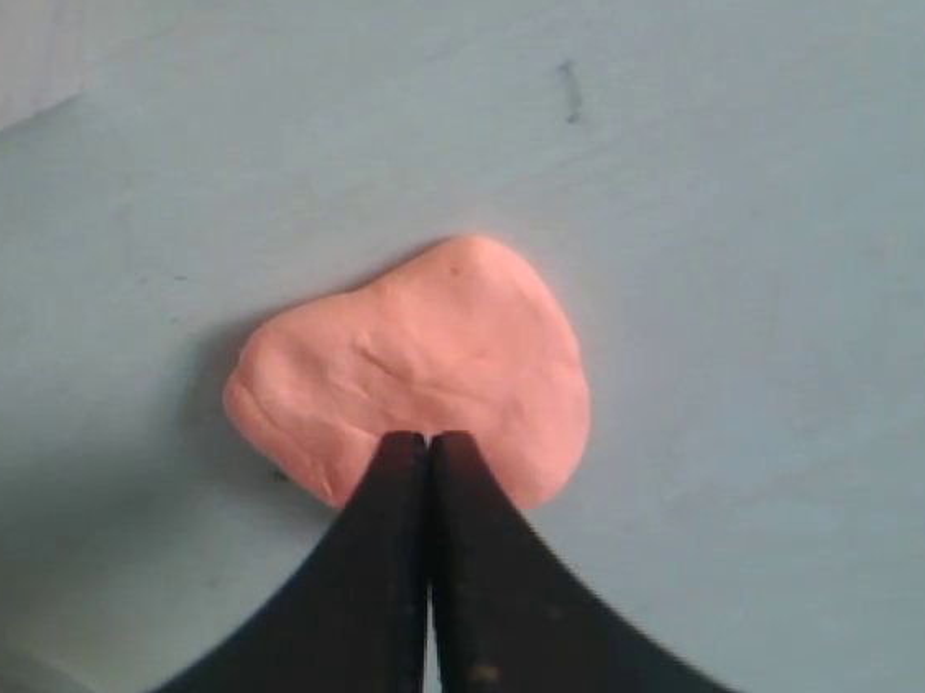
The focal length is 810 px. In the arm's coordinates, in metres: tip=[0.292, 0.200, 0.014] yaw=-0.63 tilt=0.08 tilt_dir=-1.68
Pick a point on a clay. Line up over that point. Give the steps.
Clay: at (459, 340)
Where the gripper would land: (423, 397)
Gap right in the image ~ 0.006 m
Gap up in the image ~ 0.011 m
Image right, in the arm's axes = (cos(yaw), sin(yaw)) = (cos(-0.63), sin(-0.63)) = (0.808, -0.589)
Image up, in the arm's axes = (-sin(yaw), cos(yaw)) = (0.589, 0.808)
Move = gap right * image right + gap up * image up = 0.006 * (0.808, -0.589) + 0.011 * (0.589, 0.808) = (0.011, 0.005) m
Goal = tip + move = (0.292, 0.200) + (0.011, 0.005) = (0.303, 0.205) m
Length of the move = sqrt(0.011**2 + 0.005**2) = 0.012 m
Lined up before moving (within 0.02 m)? 0.012 < 0.02, so yes
